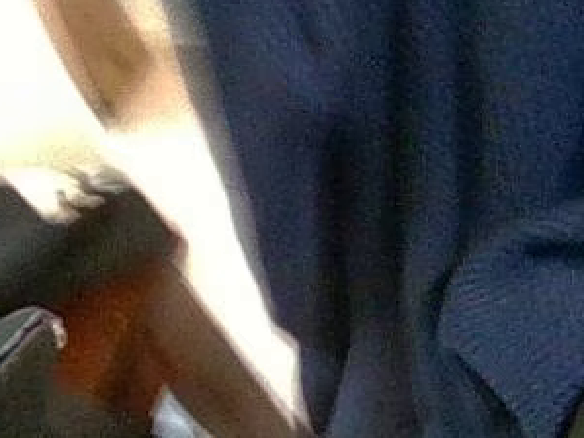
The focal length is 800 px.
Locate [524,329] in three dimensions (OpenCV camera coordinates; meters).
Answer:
(0.028, 0.014, 0.100)

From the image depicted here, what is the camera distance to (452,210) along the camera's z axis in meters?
0.115

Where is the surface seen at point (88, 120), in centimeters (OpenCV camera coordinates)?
(-17.0, -8.2, 65.5)

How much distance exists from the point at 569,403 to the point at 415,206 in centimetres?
3.5

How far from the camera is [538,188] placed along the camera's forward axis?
0.107 metres

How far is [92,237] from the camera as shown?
0.426 metres

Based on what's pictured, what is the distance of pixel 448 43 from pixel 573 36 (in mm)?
15

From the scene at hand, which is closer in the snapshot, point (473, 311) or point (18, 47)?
point (473, 311)

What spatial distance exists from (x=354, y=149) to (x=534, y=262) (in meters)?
0.031

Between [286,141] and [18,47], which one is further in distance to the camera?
[18,47]

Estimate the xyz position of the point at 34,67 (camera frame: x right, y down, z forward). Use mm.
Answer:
(-220, -129, 665)

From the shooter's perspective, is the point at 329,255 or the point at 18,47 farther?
the point at 18,47

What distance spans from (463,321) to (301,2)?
4.9 cm

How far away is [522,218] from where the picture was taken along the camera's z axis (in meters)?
0.107

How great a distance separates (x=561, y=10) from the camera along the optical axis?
10.3cm

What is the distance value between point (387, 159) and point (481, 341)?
3.1 centimetres

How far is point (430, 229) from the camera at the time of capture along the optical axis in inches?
4.60

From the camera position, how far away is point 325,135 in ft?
0.389

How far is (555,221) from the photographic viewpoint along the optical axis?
0.103 m

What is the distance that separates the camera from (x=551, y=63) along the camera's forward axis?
0.104 meters

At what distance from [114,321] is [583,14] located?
350mm
